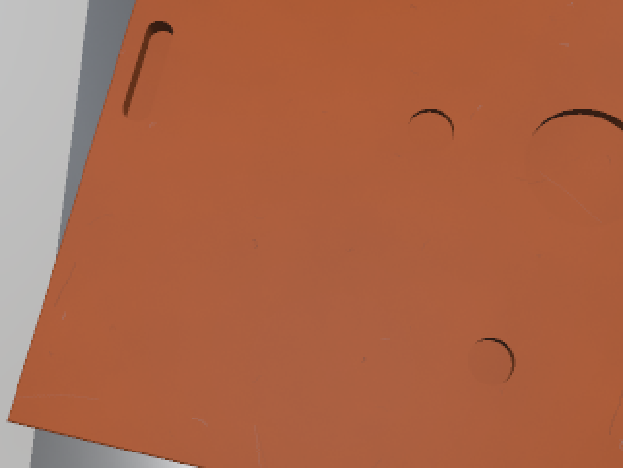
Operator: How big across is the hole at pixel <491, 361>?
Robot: 14 millimetres.
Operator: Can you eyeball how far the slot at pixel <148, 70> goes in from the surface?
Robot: 8 millimetres.
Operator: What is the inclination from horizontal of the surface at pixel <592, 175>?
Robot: 0°.
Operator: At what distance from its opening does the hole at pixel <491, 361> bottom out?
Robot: 5 millimetres.
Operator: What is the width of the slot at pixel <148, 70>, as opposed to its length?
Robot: 9 millimetres.
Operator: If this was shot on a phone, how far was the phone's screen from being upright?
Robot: 76°.
